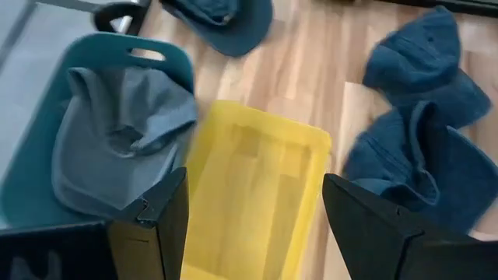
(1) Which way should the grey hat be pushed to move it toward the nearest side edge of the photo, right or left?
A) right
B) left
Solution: B
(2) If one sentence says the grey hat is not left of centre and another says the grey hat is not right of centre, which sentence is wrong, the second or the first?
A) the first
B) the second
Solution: A
